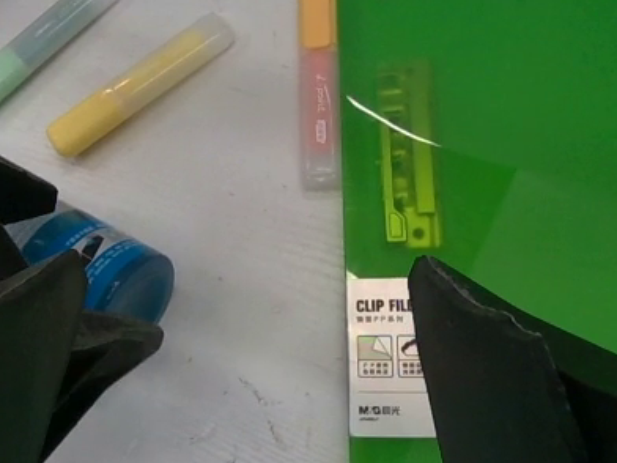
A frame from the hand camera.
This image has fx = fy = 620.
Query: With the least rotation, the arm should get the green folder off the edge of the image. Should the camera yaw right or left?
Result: left
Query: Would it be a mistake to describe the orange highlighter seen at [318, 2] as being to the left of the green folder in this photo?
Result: no
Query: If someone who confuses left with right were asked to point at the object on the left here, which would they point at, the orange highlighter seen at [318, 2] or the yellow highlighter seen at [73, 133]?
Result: the orange highlighter
